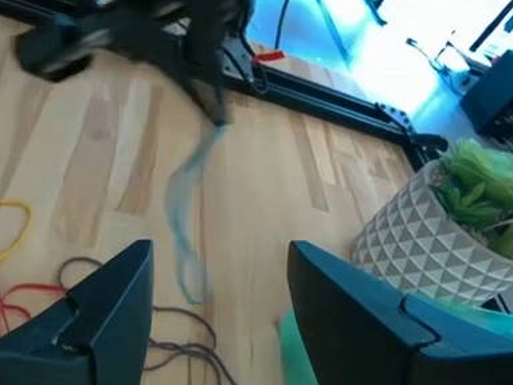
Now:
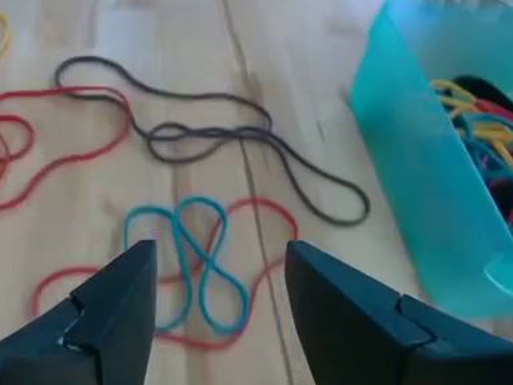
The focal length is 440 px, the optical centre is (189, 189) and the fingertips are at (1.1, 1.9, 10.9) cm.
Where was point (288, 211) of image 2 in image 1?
out of view
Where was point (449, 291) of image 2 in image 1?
out of view
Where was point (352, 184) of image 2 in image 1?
out of view
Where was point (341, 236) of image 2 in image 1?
out of view
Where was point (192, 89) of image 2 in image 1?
[161, 301]
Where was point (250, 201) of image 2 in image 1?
out of view
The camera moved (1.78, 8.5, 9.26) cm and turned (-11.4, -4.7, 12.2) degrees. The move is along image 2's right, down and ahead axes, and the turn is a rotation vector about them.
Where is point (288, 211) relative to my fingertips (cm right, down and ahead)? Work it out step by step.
In image 1: out of view, so can't triangulate
Depth: about 24.3 cm
Right of the camera = (x - centre x) * depth / focal length = (288 - 189) * 24.3 / 440 = 5.5 cm
Down from the camera = (y - centre y) * depth / focal length = (211 - 189) * 24.3 / 440 = 1.2 cm
Offset = (right, down, depth) - fingertips = (5.5, 1.2, 24.3) - (1.1, 1.9, 10.9) = (4.4, -0.7, 13.4) cm
Between the fingers? no
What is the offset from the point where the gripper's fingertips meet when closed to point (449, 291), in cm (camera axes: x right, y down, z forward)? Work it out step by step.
In image 1: out of view, so can't triangulate
Depth: about 20.9 cm
Right of the camera: about 12.5 cm
Down from the camera: about 4.9 cm
Offset = (right, down, depth) - fingertips = (12.5, 4.9, 20.9) - (1.1, 1.9, 10.9) = (11.4, 3.0, 10.0) cm
Between the fingers? no
